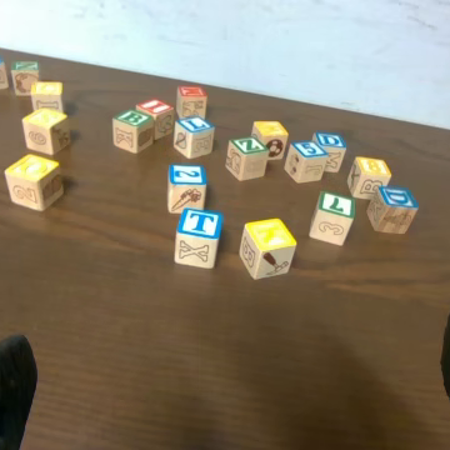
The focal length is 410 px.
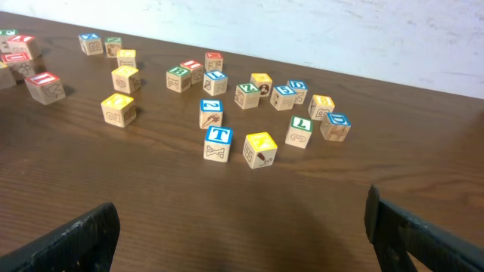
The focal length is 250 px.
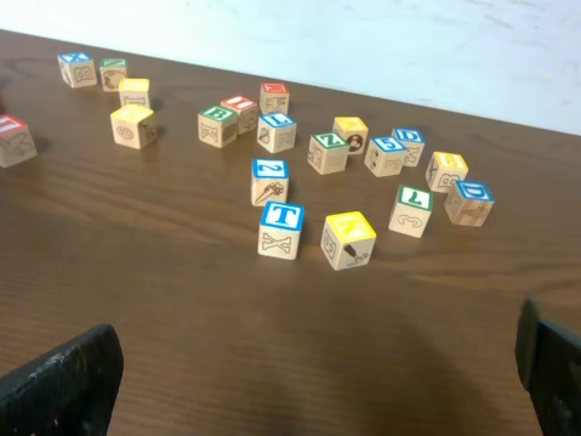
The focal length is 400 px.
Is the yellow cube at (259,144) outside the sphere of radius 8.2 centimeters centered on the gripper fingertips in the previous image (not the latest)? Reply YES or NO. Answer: YES
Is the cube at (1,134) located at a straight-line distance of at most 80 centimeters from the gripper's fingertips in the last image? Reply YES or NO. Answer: YES
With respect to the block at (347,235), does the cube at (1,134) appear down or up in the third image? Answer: up
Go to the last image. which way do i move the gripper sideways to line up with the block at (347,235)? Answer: right
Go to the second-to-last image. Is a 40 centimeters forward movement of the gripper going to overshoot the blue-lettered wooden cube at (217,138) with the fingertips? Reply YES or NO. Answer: YES
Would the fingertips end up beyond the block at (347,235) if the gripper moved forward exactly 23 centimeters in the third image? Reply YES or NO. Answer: YES
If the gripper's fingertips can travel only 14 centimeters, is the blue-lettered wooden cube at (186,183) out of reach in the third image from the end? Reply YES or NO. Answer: YES
